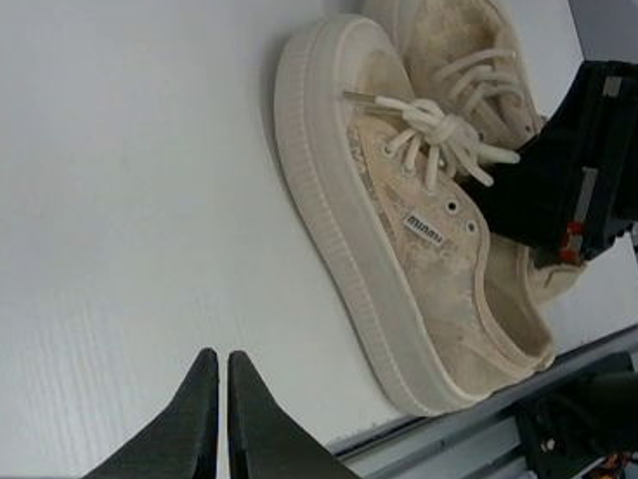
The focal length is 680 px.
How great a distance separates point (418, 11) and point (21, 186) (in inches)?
11.22

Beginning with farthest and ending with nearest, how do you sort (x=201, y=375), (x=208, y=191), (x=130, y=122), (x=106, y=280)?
(x=208, y=191)
(x=130, y=122)
(x=106, y=280)
(x=201, y=375)

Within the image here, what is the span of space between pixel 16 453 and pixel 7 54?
176mm

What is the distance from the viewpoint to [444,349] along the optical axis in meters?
0.399

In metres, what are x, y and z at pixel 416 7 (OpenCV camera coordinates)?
(0.061, -0.147, 0.457)

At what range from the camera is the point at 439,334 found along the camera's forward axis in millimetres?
398

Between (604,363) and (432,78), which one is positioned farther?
(604,363)

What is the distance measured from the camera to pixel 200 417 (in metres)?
0.101

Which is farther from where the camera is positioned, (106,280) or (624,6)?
(624,6)

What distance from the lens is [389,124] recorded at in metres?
0.391

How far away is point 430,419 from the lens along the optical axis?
1.462ft

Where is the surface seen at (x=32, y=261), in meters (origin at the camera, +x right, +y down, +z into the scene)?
(-0.124, 0.009, 0.282)

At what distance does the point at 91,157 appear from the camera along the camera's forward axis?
1.034 feet

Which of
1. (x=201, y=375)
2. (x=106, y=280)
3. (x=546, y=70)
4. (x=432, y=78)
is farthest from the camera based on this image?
(x=546, y=70)

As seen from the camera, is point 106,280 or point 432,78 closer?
point 106,280

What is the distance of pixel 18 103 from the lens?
29.6 centimetres

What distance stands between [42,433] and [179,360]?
76mm

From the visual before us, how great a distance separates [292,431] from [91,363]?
0.216 metres

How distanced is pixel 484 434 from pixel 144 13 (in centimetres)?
35.1

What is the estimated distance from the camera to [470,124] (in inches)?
16.71

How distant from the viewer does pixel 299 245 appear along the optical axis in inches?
15.74

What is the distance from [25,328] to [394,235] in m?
0.205

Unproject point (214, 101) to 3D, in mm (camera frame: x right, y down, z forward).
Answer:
(-59, -76, 380)
